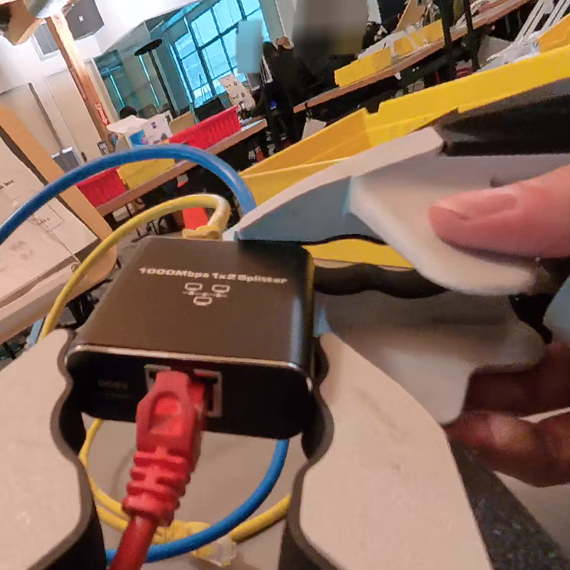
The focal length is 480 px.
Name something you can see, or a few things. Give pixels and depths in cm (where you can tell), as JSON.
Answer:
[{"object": "black switch", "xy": [198, 330], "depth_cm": 10.6}, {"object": "yellow cord", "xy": [157, 211]}, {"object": "red cord", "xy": [154, 468]}]

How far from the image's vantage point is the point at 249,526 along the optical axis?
0.22m

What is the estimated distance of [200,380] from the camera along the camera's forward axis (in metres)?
0.10

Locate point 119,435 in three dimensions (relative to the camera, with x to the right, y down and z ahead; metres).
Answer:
(-0.129, 0.119, 0.341)

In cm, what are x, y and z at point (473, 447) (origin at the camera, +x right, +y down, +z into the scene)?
(5.3, 5.1, 14.9)

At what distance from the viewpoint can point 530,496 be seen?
0.662ft

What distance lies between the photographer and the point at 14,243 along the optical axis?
1.438ft

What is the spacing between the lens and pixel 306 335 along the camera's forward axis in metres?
0.11

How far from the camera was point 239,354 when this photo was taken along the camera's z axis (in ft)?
0.33

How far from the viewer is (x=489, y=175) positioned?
14.1 centimetres

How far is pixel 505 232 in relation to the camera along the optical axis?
0.12m
